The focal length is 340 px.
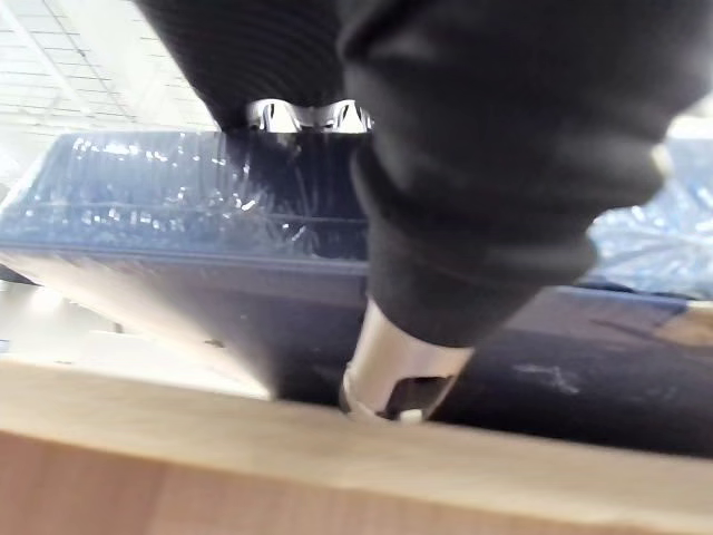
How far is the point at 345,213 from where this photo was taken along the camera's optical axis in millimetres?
96

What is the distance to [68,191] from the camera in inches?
4.00

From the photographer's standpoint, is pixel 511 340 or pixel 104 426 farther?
pixel 511 340

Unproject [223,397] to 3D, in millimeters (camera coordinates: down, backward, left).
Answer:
(33, -93, 40)

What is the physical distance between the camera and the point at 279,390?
6.81 inches

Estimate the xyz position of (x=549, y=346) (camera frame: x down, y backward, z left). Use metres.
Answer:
(0.019, -0.092, -0.049)

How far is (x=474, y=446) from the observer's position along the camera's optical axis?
68 millimetres

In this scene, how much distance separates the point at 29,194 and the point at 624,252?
16.6 cm

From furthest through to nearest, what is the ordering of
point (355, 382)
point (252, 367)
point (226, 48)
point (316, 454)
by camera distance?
point (252, 367) > point (355, 382) > point (226, 48) > point (316, 454)

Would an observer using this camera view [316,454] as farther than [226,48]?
No

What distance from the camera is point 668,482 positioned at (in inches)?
2.47

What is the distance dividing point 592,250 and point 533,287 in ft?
0.04

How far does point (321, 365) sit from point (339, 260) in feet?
0.22

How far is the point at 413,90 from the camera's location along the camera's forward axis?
46 mm

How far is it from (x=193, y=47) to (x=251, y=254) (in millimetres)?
48

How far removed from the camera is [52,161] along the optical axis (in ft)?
0.35

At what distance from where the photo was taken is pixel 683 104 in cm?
4.2

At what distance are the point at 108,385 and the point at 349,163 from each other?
0.291 feet

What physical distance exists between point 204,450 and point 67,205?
8.7 centimetres

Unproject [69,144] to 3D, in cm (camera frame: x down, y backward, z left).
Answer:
(-4.3, -10.9, 9.6)

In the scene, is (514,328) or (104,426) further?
(514,328)

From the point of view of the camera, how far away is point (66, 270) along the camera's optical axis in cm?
10.4

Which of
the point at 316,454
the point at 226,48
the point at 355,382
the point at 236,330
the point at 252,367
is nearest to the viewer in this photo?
the point at 316,454
